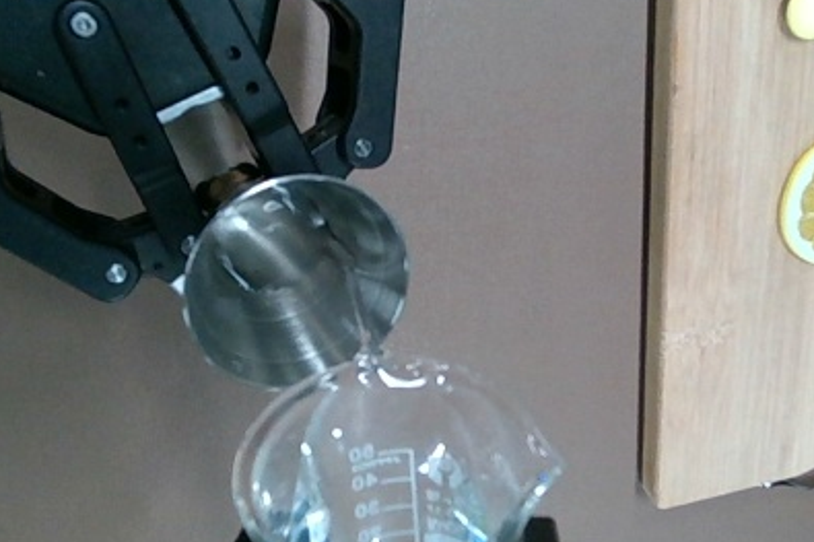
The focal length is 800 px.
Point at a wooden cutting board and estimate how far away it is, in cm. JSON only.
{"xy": [790, 367], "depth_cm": 36.8}
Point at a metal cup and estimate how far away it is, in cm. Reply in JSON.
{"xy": [295, 285], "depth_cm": 14.7}
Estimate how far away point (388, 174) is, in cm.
29.9
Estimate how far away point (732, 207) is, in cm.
32.6
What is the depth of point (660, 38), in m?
0.301
